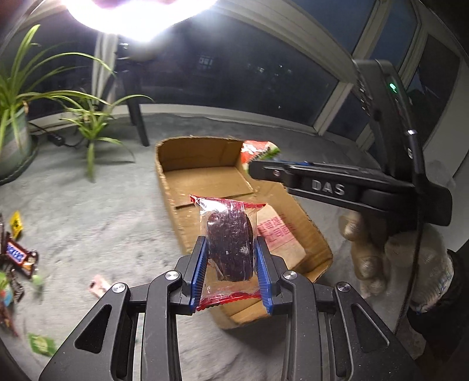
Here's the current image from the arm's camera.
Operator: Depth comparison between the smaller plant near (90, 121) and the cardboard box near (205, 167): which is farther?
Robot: The cardboard box.
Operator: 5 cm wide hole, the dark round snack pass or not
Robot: Yes.
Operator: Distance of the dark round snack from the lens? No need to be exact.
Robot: 11 cm.
